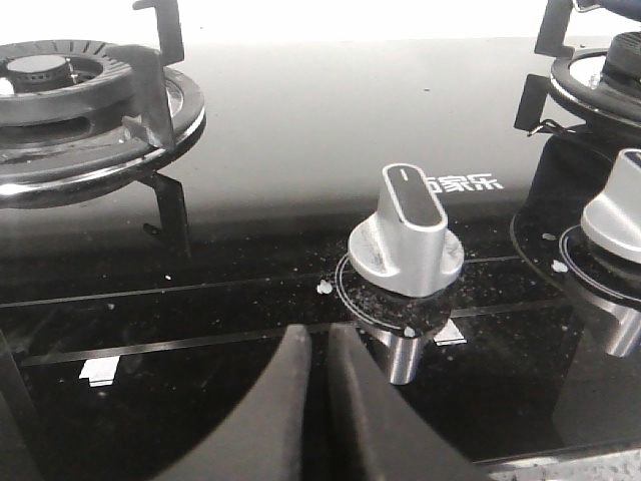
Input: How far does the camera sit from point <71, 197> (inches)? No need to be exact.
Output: About 10 in.
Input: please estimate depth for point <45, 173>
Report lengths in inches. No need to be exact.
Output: About 10 in.
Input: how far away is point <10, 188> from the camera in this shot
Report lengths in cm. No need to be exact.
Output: About 24 cm.
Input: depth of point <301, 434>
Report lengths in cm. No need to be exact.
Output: About 8 cm.
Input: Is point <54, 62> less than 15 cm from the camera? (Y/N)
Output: N.
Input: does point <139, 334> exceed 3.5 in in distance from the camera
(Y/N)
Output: Y.
